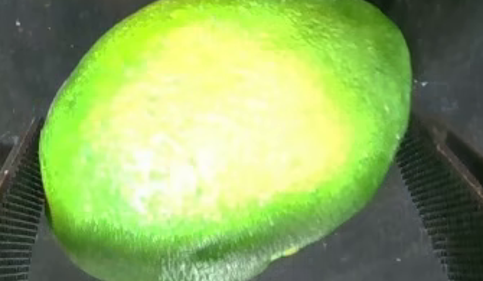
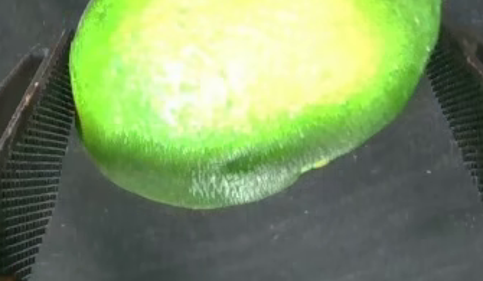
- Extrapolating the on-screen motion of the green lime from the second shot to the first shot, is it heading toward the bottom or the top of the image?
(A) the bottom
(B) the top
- (A) the bottom
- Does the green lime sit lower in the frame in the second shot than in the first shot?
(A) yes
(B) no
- (B) no
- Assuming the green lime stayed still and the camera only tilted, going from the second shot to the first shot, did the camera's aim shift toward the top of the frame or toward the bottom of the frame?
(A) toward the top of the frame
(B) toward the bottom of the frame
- (A) toward the top of the frame
